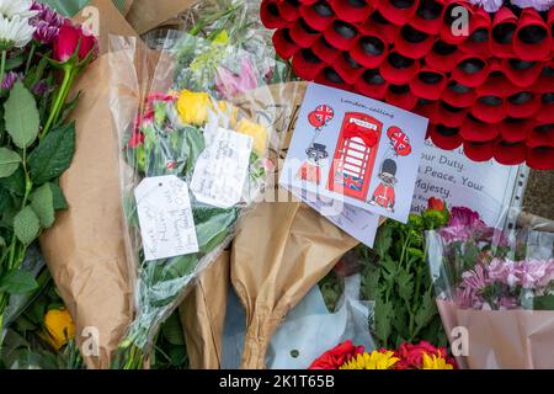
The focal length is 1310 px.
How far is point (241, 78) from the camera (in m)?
1.567
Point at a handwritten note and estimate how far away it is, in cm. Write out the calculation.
Pixel: (344, 216)
Edges: (291, 188), (376, 233)
Apparent size = √((376 - 291)² + (233 - 188)²) = 96 px
Real size ≈ 11.4 cm
Distance from the camera = focal length × real size / apparent size = 1310 × 11.4 / 96 = 155.6 cm
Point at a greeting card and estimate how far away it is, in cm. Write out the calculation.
Pixel: (356, 152)
Edges: (296, 127), (416, 176)
Apparent size = √((416 - 296)² + (176 - 127)²) = 130 px
Real size ≈ 15.7 cm
Distance from the camera = focal length × real size / apparent size = 1310 × 15.7 / 130 = 158.2 cm
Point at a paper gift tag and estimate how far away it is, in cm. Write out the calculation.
Pixel: (165, 218)
Edges: (158, 176), (172, 256)
Apparent size = √((172 - 158)² + (256 - 176)²) = 81 px
Real size ≈ 9.0 cm
Distance from the camera = focal length × real size / apparent size = 1310 × 9.0 / 81 = 145.6 cm
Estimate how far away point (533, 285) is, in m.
1.477
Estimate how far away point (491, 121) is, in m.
1.534
